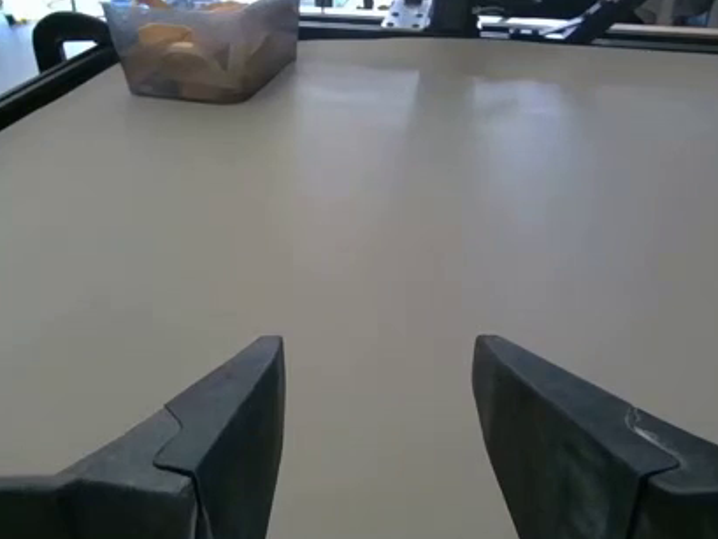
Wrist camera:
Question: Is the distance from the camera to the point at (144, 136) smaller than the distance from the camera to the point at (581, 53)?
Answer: yep

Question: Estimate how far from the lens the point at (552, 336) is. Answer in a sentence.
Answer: Measured from the camera, the point at (552, 336) is 28.8 cm away.

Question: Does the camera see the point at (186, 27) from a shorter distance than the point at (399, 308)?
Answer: nope

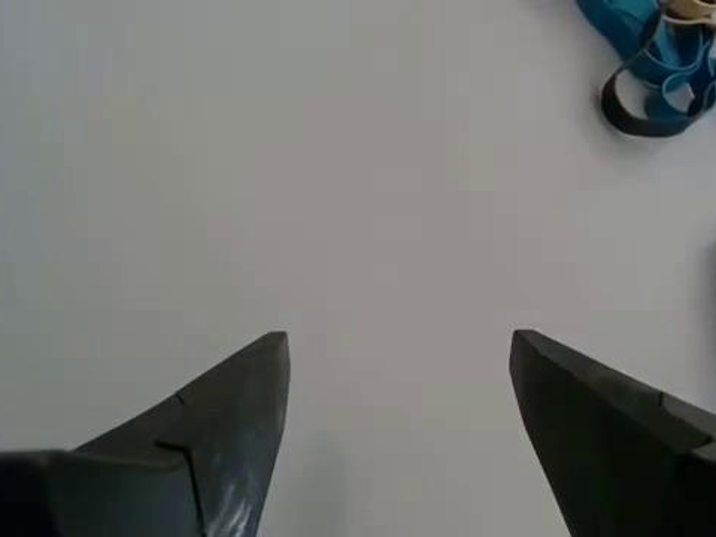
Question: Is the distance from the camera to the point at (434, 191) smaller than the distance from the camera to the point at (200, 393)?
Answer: nope

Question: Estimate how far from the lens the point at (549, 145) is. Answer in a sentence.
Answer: Measured from the camera, the point at (549, 145) is 26.4 cm away.

